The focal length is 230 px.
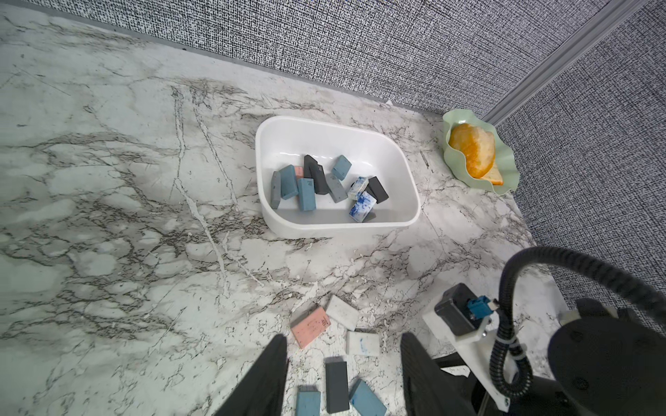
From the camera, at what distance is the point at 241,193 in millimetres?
315

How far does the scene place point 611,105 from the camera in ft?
1.70

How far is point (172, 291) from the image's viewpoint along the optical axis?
24.2 cm

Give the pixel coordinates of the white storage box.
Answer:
(334, 228)

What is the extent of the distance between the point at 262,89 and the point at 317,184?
7.85 inches

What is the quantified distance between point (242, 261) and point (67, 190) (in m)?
0.19

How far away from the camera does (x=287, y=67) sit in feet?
1.54

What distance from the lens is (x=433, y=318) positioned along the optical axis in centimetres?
21.1

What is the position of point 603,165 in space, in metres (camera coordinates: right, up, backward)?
(0.594, 0.099, -0.526)

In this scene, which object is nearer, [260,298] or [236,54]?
[260,298]

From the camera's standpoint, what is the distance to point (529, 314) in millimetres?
452

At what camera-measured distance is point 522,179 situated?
2.177 ft

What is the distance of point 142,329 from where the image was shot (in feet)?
0.73

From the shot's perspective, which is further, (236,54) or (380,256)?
(236,54)

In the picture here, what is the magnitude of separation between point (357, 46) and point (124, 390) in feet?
1.89

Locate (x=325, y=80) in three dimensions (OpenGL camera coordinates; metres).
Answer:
(-0.032, 0.269, -0.512)

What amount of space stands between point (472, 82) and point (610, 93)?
0.919 feet

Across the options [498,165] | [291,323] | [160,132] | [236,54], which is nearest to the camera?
[291,323]
